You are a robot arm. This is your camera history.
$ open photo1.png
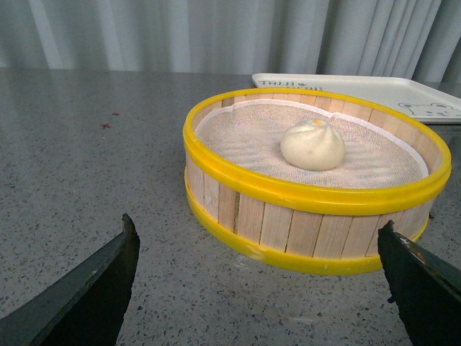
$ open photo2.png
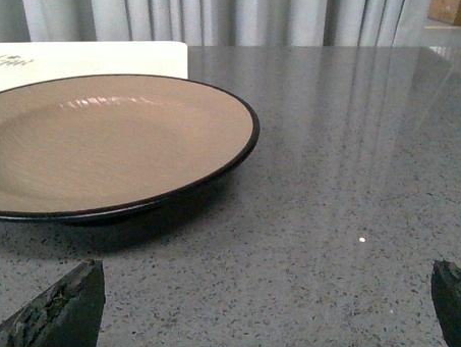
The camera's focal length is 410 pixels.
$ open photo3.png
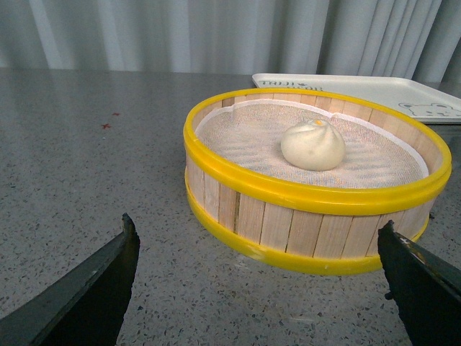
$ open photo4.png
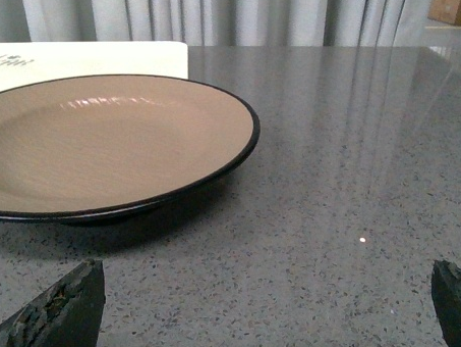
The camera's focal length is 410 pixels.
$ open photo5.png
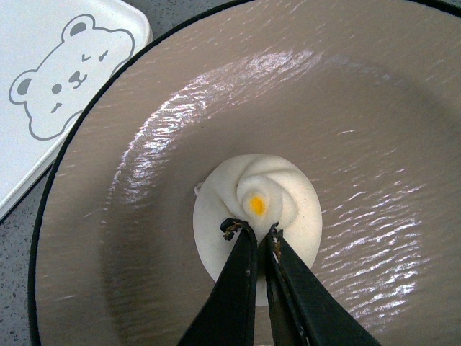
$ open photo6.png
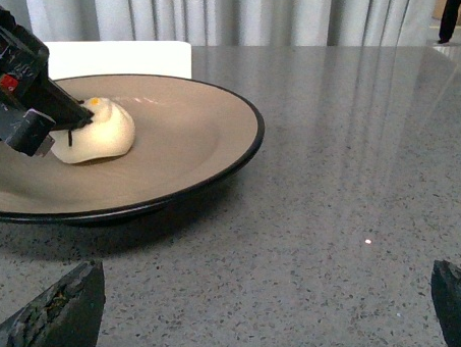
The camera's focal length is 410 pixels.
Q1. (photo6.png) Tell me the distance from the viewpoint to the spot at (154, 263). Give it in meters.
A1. 0.225 meters

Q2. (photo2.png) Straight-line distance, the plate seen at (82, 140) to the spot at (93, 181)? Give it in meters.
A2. 0.069 meters

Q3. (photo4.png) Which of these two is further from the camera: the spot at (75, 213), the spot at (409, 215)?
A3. The spot at (409, 215)

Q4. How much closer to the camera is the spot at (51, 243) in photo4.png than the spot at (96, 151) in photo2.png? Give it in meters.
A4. 0.064 meters

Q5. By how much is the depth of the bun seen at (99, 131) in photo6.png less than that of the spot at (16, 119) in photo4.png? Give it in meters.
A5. 0.049 meters

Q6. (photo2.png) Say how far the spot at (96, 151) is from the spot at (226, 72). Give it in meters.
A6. 0.298 meters

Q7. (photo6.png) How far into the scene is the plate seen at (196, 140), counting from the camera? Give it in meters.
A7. 0.305 meters

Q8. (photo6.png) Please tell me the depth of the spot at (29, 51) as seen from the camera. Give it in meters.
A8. 0.225 meters

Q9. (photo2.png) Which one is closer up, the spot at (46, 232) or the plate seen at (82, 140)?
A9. The spot at (46, 232)

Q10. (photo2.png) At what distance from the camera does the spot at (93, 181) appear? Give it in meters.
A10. 0.265 meters

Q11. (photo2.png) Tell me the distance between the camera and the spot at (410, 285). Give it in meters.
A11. 0.217 meters

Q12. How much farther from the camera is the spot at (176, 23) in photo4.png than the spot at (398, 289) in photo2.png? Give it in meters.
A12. 0.470 meters

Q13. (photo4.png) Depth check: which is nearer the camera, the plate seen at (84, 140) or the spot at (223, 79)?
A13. The plate seen at (84, 140)

